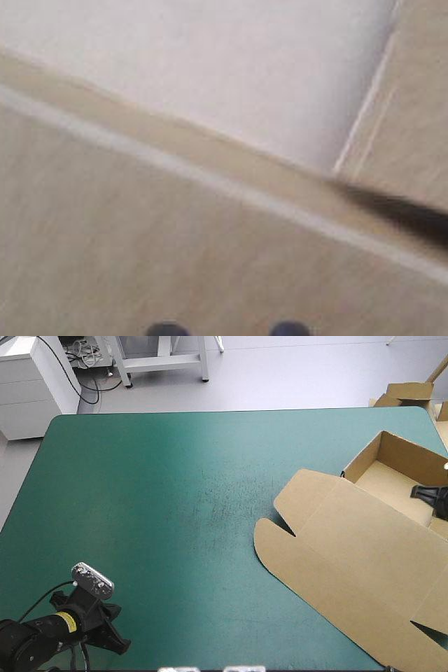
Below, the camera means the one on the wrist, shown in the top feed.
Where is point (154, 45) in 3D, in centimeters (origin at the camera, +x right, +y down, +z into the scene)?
(-2.7, -4.8, 31.5)

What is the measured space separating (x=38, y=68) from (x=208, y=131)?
7.1 cm

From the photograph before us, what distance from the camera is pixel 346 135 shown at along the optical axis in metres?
0.308

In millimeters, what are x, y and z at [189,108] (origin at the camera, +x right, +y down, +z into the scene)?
(-13, -23, 312)

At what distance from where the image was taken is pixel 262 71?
0.311 meters

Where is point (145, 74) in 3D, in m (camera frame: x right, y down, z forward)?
(-0.030, -0.036, 0.314)

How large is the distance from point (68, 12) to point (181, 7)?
0.045 metres

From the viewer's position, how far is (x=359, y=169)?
293 mm

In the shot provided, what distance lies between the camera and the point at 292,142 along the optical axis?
0.308 metres

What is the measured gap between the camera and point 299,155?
0.308 meters

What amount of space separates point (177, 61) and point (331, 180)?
75 mm

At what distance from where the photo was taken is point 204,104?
0.312 meters

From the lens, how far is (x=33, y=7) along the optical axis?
320 millimetres

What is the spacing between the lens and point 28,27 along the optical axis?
0.319m

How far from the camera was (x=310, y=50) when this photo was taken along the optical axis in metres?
0.311
